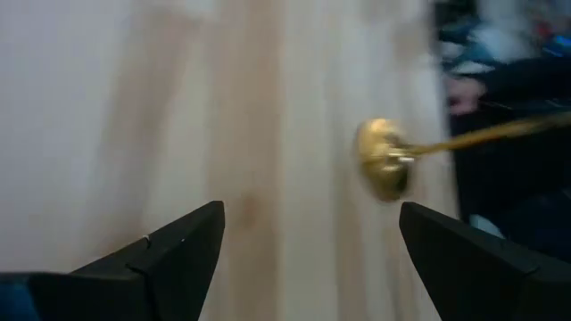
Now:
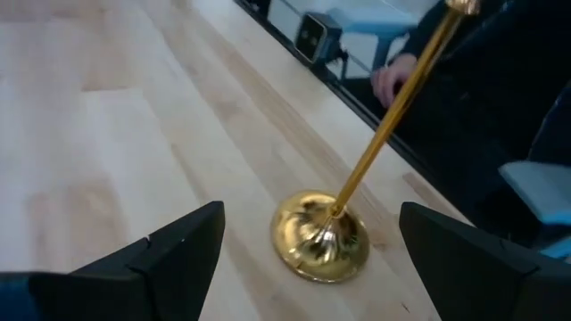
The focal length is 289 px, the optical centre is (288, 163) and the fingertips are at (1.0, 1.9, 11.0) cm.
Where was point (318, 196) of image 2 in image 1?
[399, 134]
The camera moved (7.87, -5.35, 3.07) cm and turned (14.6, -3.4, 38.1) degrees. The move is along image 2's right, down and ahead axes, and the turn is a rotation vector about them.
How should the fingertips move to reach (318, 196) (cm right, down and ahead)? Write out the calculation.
Same point in image 1: (399, 134)
Lens distortion: small
Without the rotation = (399, 134) rotated by (-14.6, 3.4, -38.1) degrees = (397, 135)
Parallax in x = 397 − 318 = 79 px
Pixels from centre = 397 − 288 = 109 px
Depth = (focal length × move right − pixels from centre × move ahead) ÷ parallax = (289 × 7.87 − 109 × 3.07) ÷ 79 = (2274.43 − 334.63) ÷ 79 = 1939.8 ÷ 79 = 24.6 cm
Right of the camera = (x − centre x) × depth ÷ focal length = (318 − 288) × 24.6 ÷ 289 = 2.6 cm
Down from the camera = (y − centre y) × depth ÷ focal length = (196 − 163) × 24.6 ÷ 289 = 2.8 cm
Offset = (right, down, depth) − fingertips = (2.6, 2.8, 24.6) − (1.0, 1.9, 11.0) = (1.6, 0.9, 13.6) cm
Between the fingers? no
